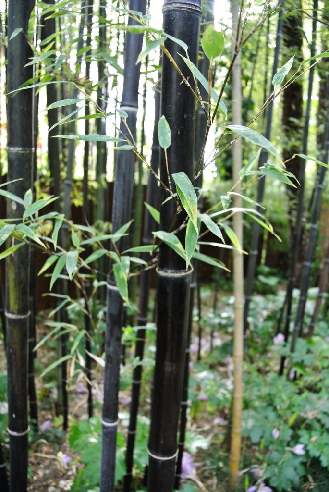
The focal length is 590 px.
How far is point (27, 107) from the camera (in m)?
0.898
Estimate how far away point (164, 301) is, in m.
0.845
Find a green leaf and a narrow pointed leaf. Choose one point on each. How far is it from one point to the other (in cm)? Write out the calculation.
Green leaf: pixel (91, 138), depth ~ 69.0 cm
Narrow pointed leaf: pixel (187, 196), depth ~ 66.0 cm
Difference across the image ~ 13.0 cm
Depth difference = 69.0 - 66.0 = 3.0 cm
Distance = sqrt(difference across the image**2 + depth difference**2) = sqrt(13.0**2 + 3.0**2) = 13.3 cm
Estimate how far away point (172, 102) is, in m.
0.788
